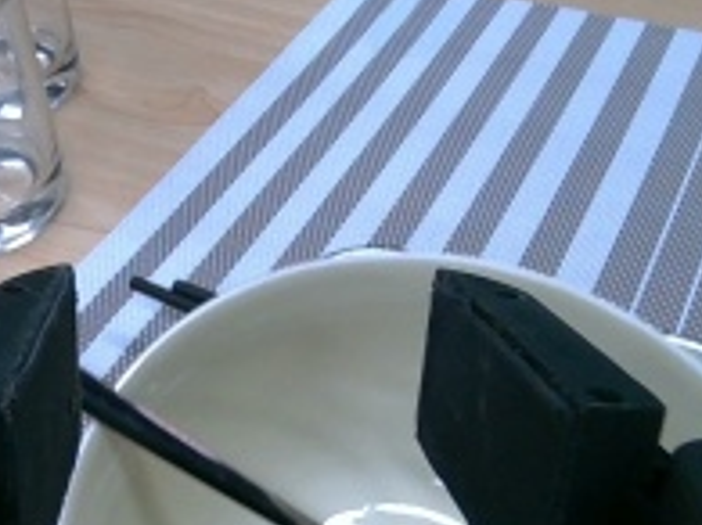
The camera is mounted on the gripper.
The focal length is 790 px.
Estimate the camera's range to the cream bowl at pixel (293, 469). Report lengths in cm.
Around 18.8 cm.
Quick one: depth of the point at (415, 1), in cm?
The depth is 36.9 cm.
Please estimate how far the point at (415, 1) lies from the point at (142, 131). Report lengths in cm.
Approximately 14.1 cm.
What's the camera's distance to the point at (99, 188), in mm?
About 286 mm from the camera.
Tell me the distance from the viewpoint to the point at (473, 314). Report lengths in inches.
About 3.6 in.
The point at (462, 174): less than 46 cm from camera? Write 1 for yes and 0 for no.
1
